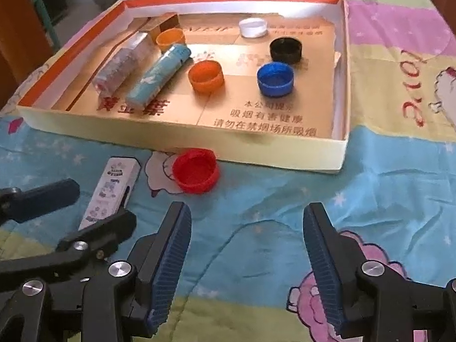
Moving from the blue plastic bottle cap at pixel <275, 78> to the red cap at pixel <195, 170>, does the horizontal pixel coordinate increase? No
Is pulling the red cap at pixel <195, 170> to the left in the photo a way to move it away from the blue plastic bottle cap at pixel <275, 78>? Yes
